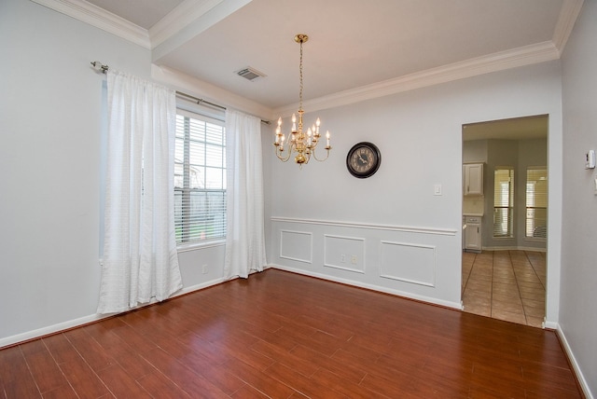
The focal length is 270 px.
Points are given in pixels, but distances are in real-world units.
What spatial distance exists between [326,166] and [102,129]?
2.82 m

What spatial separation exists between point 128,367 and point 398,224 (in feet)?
10.2

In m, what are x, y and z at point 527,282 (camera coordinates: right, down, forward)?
(3.48, 1.26, 4.04)

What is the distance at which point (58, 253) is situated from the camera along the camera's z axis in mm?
2402

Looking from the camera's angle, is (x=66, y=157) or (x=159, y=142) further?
(x=159, y=142)

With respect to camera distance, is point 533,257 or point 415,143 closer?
point 415,143

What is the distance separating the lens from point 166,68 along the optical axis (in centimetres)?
313

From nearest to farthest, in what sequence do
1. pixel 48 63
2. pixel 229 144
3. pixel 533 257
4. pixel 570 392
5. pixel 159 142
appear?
pixel 570 392
pixel 48 63
pixel 159 142
pixel 229 144
pixel 533 257

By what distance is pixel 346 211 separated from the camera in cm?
393

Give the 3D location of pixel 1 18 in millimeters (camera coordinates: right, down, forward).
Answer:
(-2365, -1444, 2115)

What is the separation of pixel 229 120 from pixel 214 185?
0.99 metres

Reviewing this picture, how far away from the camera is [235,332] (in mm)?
2482

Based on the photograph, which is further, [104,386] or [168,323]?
[168,323]

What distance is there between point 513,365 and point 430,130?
2433 millimetres

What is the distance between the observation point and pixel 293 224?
14.8 ft

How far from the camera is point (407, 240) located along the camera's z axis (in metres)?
3.39

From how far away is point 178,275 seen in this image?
10.8 ft

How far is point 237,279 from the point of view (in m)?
4.05

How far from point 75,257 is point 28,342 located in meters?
0.73

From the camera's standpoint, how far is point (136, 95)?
2.83 m

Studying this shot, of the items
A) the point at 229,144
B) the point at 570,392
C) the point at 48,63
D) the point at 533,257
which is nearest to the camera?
the point at 570,392

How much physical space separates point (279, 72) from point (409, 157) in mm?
1940

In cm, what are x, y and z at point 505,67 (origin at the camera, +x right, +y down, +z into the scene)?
(217, -139, 279)
